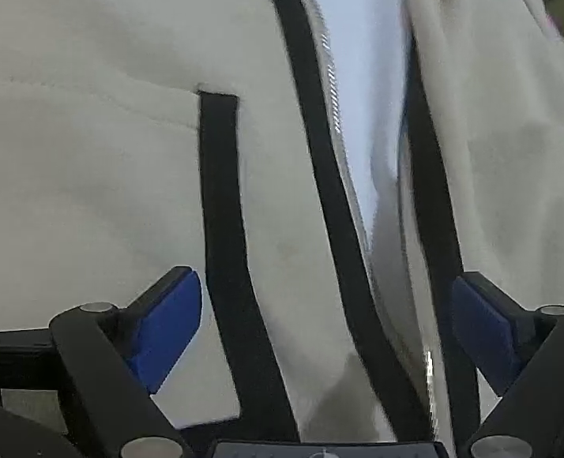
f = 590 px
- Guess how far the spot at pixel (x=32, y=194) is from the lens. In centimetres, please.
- 14.1 centimetres.
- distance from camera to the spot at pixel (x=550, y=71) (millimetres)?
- 343 millimetres.
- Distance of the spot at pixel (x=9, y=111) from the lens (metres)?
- 0.143 metres.
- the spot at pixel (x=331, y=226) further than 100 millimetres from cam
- Yes.
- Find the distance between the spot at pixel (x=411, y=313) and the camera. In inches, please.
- 7.8 inches.
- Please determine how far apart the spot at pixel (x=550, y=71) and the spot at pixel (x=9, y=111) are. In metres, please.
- 0.322 metres.
